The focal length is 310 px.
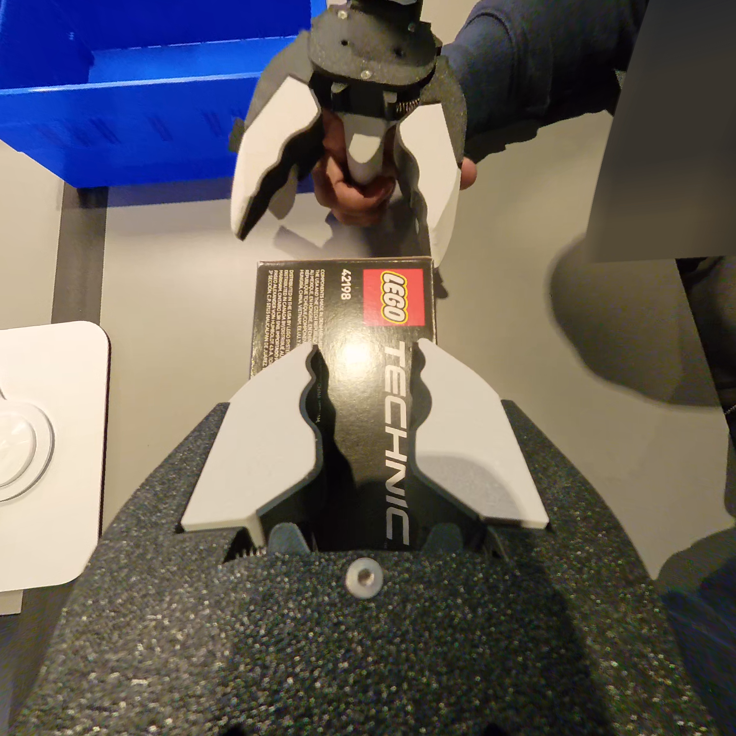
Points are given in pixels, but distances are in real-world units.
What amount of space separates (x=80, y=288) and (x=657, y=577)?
0.582 metres

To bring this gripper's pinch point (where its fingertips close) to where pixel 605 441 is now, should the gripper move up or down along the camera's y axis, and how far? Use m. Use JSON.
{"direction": "down", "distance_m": 0.074}

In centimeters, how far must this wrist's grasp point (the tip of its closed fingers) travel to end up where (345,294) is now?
3.0

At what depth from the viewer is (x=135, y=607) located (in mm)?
50

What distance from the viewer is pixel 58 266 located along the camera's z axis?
313 millimetres

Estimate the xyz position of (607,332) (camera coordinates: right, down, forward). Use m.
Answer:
(0.227, -0.034, 0.293)

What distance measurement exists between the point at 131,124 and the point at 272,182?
0.201m

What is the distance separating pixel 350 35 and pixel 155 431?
32.3 cm

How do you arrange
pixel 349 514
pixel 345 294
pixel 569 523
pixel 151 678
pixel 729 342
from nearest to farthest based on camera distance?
pixel 151 678 < pixel 569 523 < pixel 349 514 < pixel 345 294 < pixel 729 342

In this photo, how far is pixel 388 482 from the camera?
0.135 meters

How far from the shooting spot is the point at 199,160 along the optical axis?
0.306m

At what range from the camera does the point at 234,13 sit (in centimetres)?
34.5

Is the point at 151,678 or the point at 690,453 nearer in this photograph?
the point at 151,678

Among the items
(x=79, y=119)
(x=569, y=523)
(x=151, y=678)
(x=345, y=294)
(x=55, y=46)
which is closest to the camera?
(x=151, y=678)

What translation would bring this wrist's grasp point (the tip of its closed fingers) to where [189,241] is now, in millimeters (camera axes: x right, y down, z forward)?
(-182, -121, 174)

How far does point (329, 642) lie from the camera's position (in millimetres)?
43

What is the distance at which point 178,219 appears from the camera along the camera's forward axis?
32.3 cm

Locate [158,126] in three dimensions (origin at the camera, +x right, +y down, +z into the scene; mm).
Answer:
(-180, -207, 265)

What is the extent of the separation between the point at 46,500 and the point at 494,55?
537 millimetres

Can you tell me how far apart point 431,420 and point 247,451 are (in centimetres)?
4.9

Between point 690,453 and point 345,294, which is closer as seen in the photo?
point 345,294

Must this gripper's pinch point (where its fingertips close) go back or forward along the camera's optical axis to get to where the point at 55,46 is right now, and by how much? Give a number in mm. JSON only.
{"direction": "forward", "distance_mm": 180}

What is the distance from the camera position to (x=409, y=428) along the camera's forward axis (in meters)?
0.140

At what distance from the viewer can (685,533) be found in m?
0.258

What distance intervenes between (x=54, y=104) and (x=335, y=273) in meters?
0.286

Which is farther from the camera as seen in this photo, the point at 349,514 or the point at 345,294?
the point at 345,294

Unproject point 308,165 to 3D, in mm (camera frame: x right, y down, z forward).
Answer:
(-40, -135, 207)
